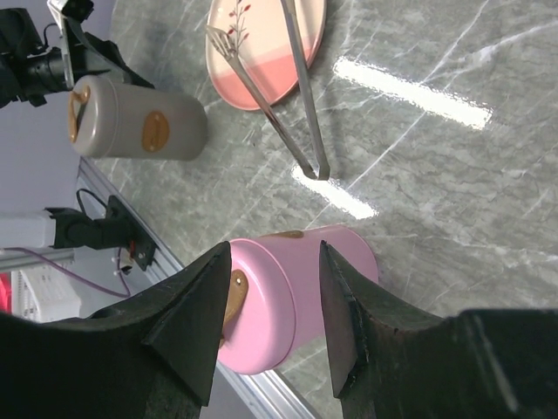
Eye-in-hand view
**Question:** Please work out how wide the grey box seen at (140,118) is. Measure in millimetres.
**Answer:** approximately 95 mm

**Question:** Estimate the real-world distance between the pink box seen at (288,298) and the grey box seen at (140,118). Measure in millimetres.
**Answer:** approximately 337 mm

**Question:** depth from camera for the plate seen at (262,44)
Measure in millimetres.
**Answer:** approximately 440 mm

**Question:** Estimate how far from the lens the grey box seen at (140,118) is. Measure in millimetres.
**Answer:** approximately 455 mm

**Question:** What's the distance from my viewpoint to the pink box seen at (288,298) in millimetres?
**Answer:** approximately 251 mm

